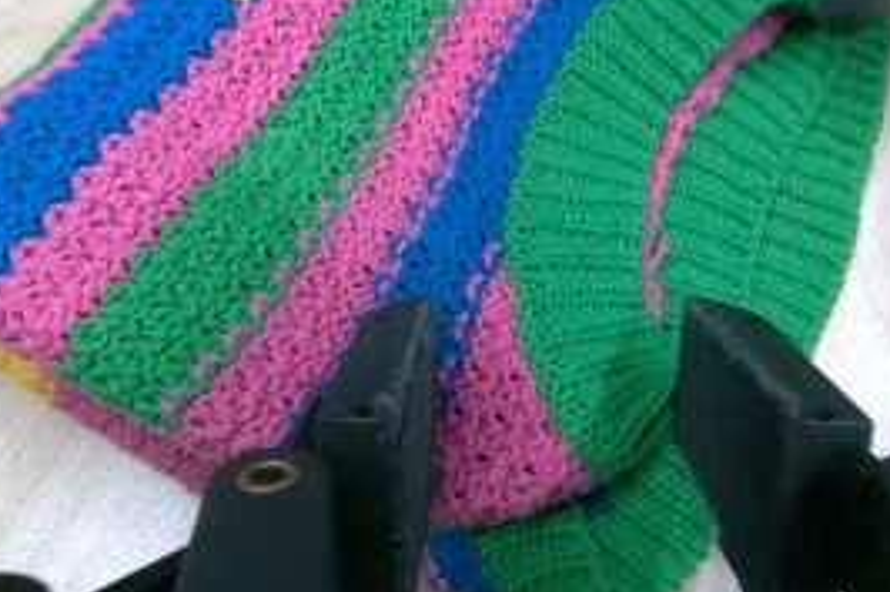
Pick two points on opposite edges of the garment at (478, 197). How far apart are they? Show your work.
Actual size: about 11.8 cm
Edges: (77, 26), (816, 341)
Apparent size = sqrt((816 - 77)^2 + (341 - 26)^2) = 803 px
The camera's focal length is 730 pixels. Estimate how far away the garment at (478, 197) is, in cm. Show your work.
Depth = focal length * actual size / apparent size = 730 * 11.8 / 803 = 10.7 cm
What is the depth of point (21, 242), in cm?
8.9
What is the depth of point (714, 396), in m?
0.09
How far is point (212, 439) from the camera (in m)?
0.09
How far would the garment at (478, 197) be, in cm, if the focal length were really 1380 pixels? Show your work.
Depth = focal length * actual size / apparent size = 1380 * 11.8 / 803 = 20.3 cm
